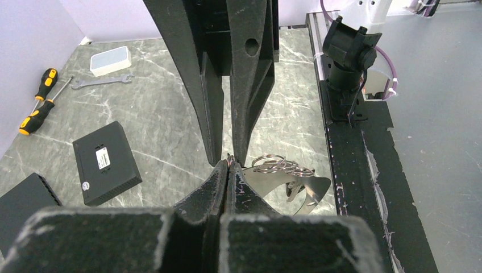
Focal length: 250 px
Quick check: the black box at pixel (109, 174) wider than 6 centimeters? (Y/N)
Y.

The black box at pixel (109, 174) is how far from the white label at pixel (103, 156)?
5.0 centimeters.

